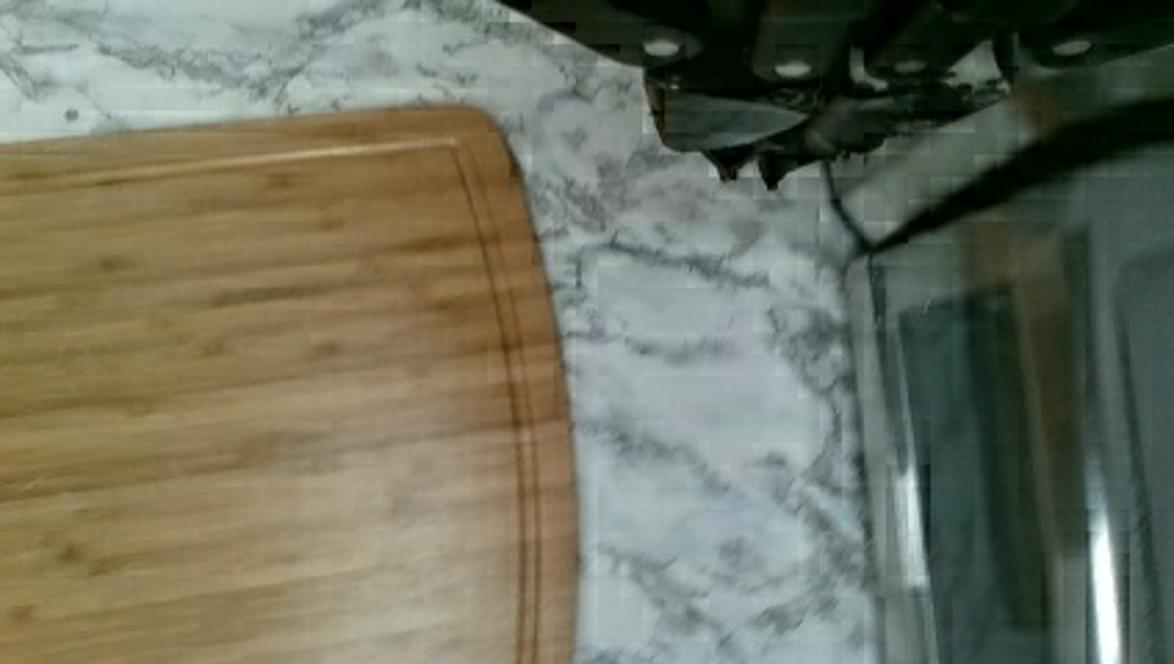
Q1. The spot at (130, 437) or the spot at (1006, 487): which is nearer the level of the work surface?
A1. the spot at (130, 437)

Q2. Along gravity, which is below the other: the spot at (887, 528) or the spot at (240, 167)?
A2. the spot at (240, 167)

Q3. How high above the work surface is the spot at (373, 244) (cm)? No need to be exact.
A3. 2 centimeters

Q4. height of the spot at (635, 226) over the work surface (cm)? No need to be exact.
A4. 0 centimeters

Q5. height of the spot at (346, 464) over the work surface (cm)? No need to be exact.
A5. 2 centimeters

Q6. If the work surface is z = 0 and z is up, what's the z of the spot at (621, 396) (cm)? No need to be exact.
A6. 0 centimeters

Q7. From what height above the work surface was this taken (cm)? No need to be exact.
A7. 42 centimeters

